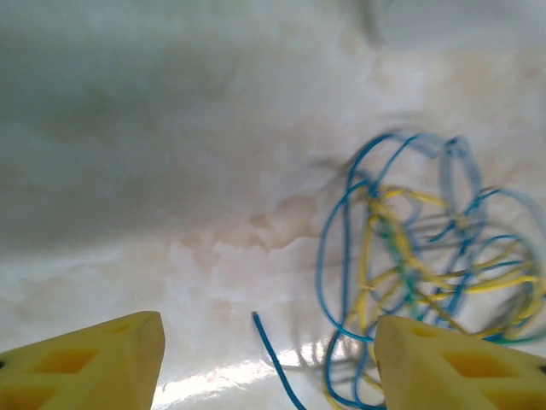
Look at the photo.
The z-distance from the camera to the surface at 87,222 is 0.152 metres.
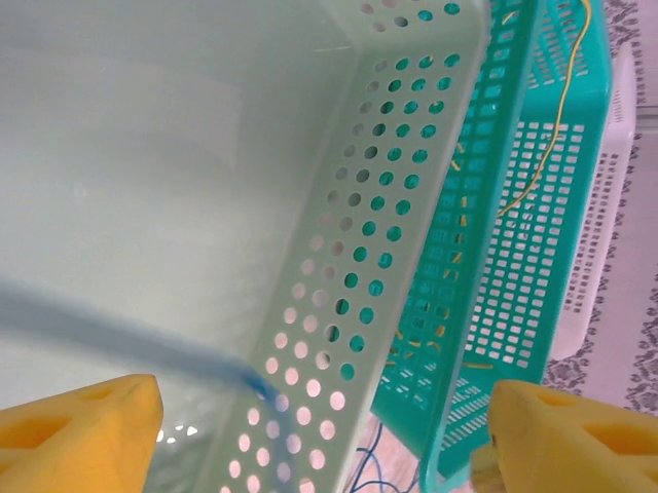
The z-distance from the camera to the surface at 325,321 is 0.215 metres.
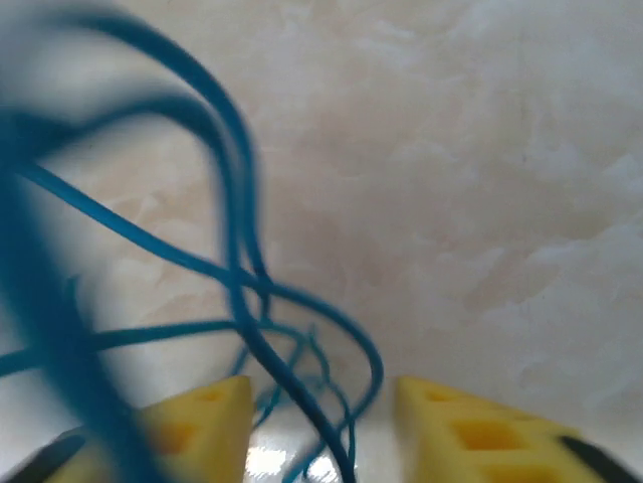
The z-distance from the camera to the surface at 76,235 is 0.123 metres.
